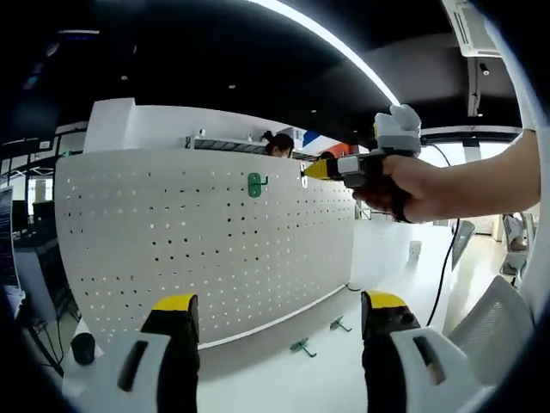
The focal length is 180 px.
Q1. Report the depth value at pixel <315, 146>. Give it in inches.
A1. 158.8 inches

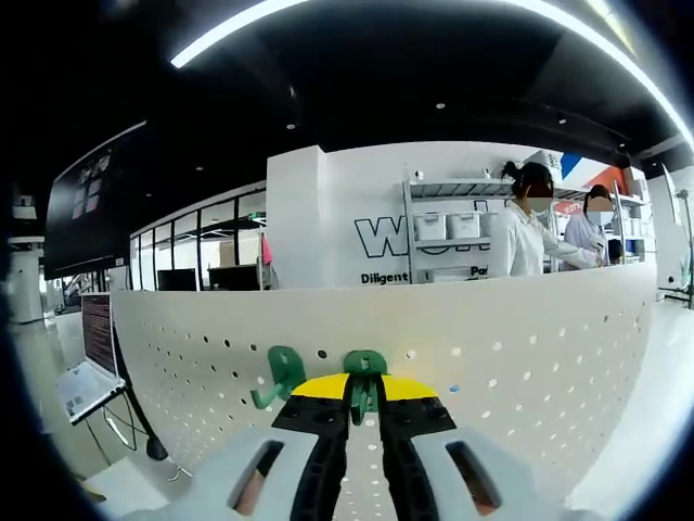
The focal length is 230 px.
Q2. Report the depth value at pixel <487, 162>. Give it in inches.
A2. 91.1 inches

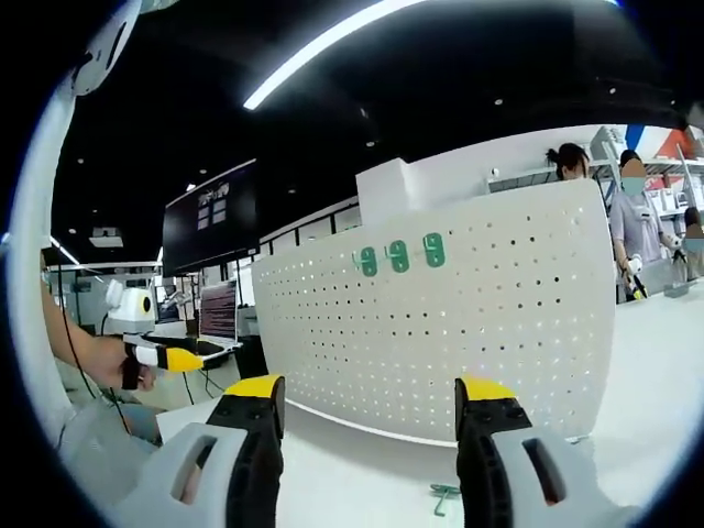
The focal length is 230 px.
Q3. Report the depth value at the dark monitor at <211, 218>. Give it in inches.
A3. 28.2 inches

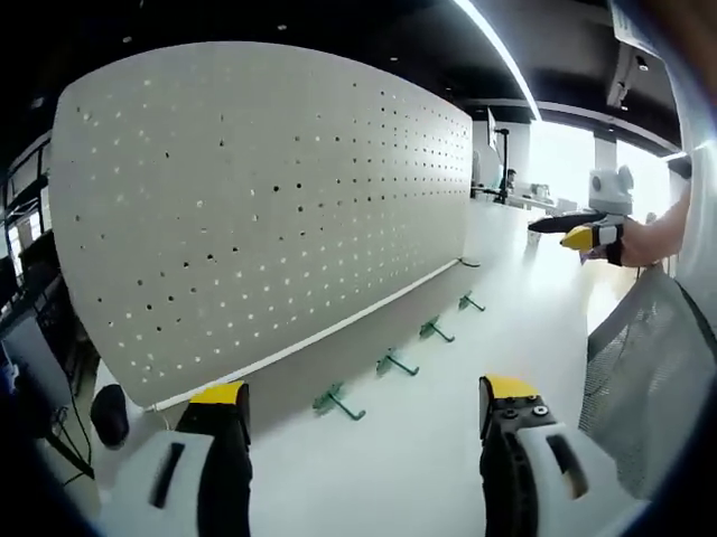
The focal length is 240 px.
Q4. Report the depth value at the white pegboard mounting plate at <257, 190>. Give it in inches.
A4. 7.9 inches

